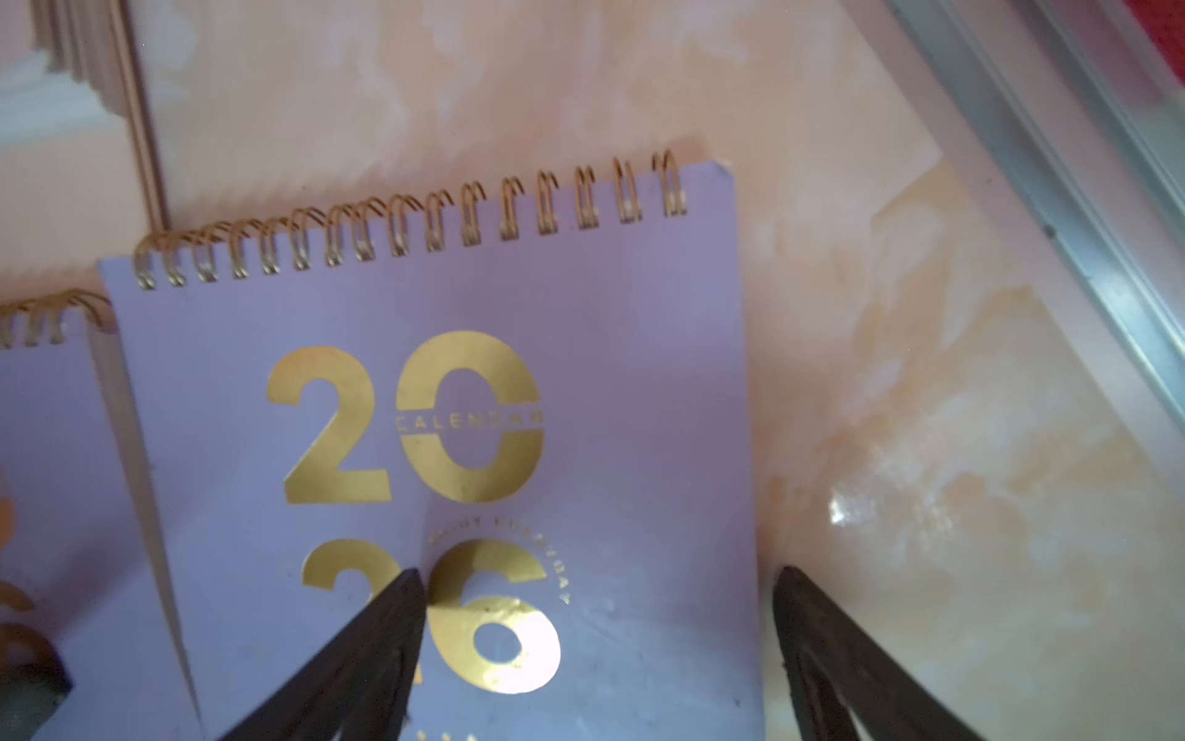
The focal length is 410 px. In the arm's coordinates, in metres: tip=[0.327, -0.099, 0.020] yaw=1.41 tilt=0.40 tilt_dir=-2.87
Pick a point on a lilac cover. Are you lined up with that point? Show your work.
Lilac cover: at (611, 304)
Going straight down, the gripper lands at: (600, 584)
Gap right in the picture ≈ 0.002 m
Gap up in the picture ≈ 0.062 m
Picture right, in the arm's axes = (cos(yaw), sin(yaw)) = (cos(1.41), sin(1.41)) = (0.160, 0.987)
Picture up, in the arm's axes = (-sin(yaw), cos(yaw)) = (-0.987, 0.160)
Move = gap right × picture right + gap up × picture up = 0.002 × (0.160, 0.987) + 0.062 × (-0.987, 0.160) = (-0.061, 0.012) m
Target = tip + move = (0.327, -0.099) + (-0.061, 0.012) = (0.266, -0.087) m
Distance to move = √((-0.061)² + 0.012²) = 0.062 m
Lined up (within 0.02 m)? 0.062 ≥ 0.02, so no
